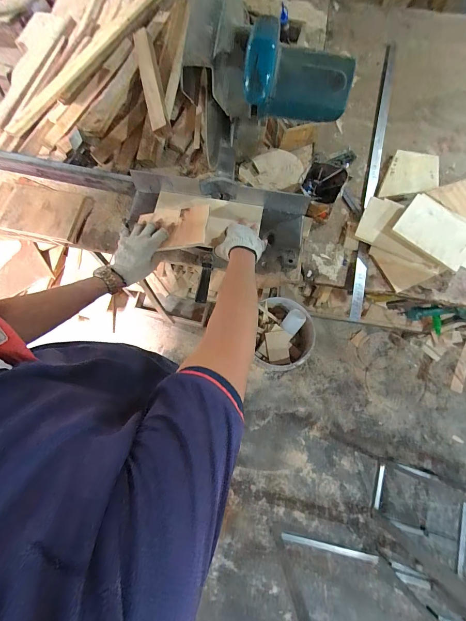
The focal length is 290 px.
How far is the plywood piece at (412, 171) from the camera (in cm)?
83.7
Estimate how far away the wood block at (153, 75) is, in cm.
86.6
